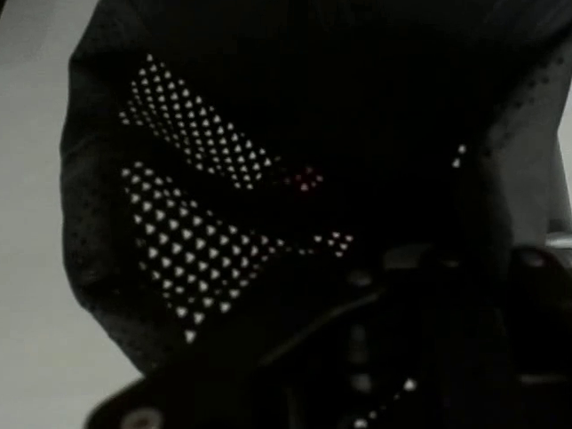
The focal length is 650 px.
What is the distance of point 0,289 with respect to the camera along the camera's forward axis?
0.78 m

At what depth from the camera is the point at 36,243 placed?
792mm

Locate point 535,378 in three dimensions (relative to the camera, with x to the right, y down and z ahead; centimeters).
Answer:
(3.8, 2.5, 9.8)

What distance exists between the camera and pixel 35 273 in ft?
2.54

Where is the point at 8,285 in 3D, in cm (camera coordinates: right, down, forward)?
(-31.3, 7.9, 77.5)

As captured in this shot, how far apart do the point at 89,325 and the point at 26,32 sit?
48.2cm

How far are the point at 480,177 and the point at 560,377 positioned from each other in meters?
0.06

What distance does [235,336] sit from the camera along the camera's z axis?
10.6cm

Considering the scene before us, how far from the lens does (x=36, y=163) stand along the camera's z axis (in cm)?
84.9

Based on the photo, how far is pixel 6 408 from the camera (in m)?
0.71

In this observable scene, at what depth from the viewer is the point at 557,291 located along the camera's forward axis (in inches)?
4.46

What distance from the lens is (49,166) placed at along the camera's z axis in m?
0.84

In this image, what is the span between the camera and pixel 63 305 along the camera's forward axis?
2.448 feet

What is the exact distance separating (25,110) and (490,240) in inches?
34.04

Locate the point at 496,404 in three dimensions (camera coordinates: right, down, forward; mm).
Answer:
(26, 24, 80)
